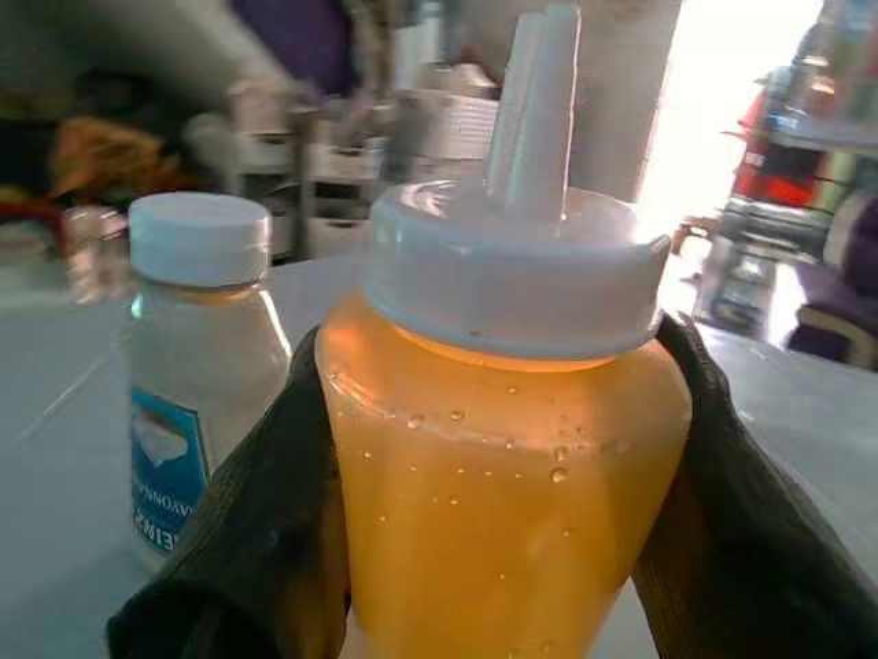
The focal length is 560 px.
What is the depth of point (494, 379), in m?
0.06
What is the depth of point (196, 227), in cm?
14.3
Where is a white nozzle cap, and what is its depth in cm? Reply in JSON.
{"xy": [194, 239], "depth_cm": 14.3}
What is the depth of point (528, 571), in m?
0.06
